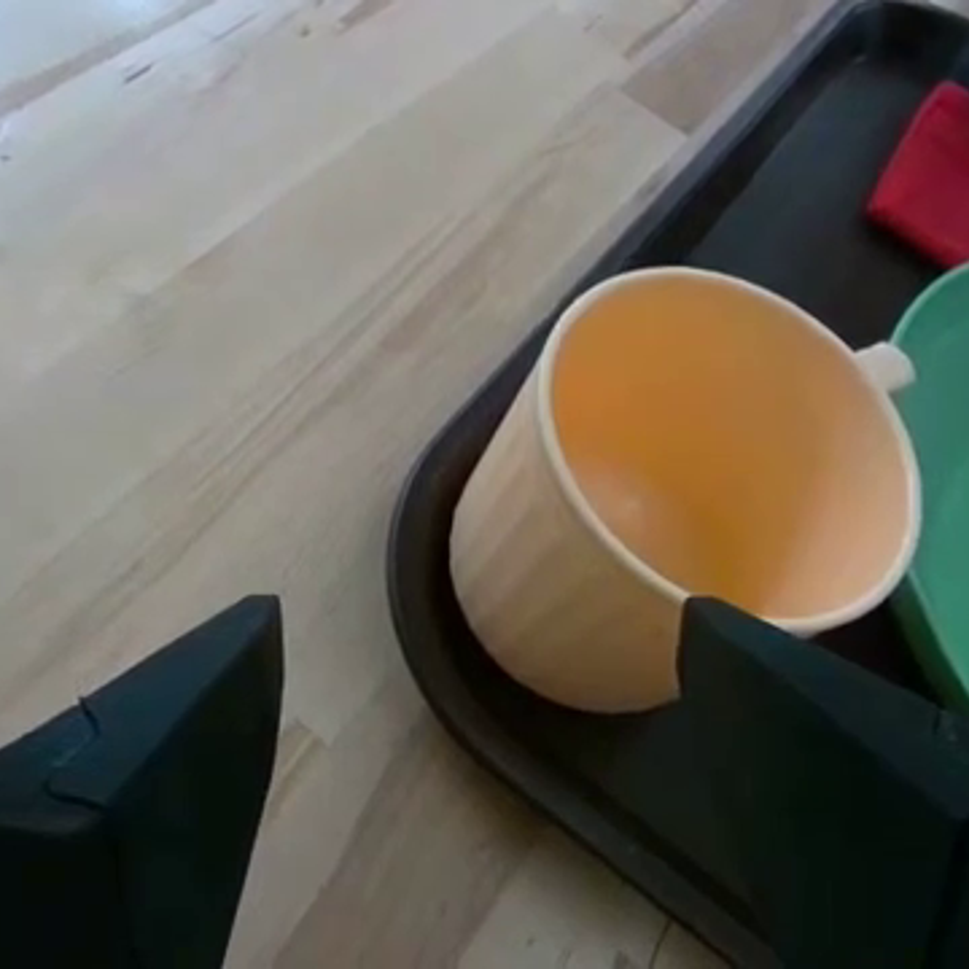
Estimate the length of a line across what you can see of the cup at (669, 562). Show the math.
True size ≈ 10.8 cm
Endpoints: (603, 711), (786, 303)
Size in pixels = √((786 − 603)² + (711 − 303)²) = 447 px
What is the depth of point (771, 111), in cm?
36.6
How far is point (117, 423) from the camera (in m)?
0.253
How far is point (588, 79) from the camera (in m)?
0.375
